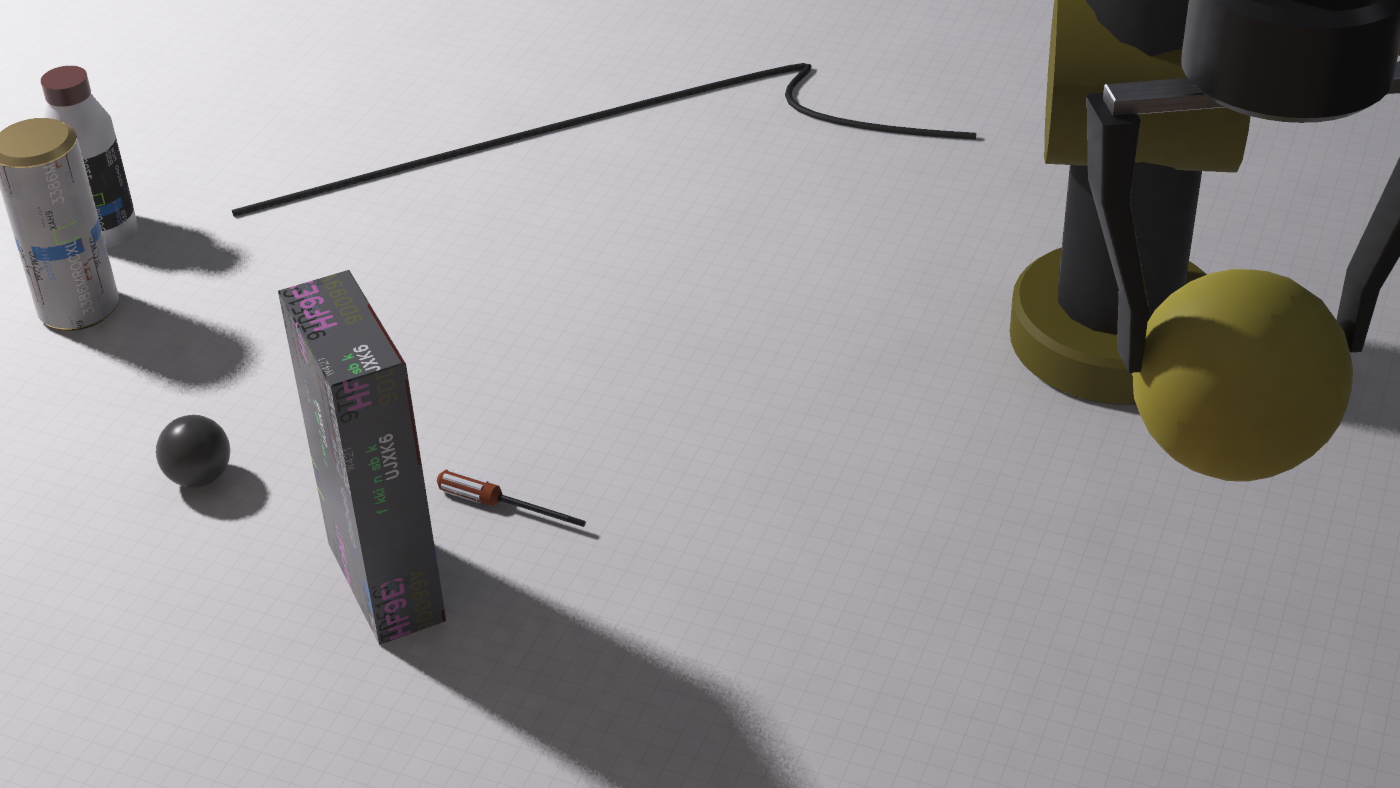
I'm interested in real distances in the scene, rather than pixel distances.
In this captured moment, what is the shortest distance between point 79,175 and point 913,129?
579 millimetres

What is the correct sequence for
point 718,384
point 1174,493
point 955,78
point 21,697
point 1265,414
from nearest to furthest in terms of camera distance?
point 1265,414 → point 21,697 → point 1174,493 → point 718,384 → point 955,78

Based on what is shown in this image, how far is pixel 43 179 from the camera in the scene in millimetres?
1277

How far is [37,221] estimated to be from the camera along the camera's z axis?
4.249ft

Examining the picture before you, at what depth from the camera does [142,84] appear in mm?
1590

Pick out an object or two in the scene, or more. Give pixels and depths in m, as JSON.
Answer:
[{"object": "screwdriver", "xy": [490, 494], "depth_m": 1.205}, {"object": "ball", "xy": [193, 451], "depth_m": 1.206}]

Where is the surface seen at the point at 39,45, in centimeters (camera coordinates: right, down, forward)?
(-52.0, -27.4, 164.0)

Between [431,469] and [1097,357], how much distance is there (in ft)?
1.324

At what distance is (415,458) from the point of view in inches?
41.91

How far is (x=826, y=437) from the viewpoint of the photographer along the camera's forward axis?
125.1cm

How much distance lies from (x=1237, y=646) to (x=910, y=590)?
0.177 m

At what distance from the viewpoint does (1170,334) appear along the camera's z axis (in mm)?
713

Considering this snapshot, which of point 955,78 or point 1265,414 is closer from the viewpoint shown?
point 1265,414

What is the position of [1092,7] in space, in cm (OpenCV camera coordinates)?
(21.8, -21.5, 115.7)

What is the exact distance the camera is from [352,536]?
1.098 meters

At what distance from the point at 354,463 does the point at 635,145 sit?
1.702 feet

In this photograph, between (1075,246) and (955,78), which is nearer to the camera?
(1075,246)

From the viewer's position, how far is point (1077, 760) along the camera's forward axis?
105.5 centimetres
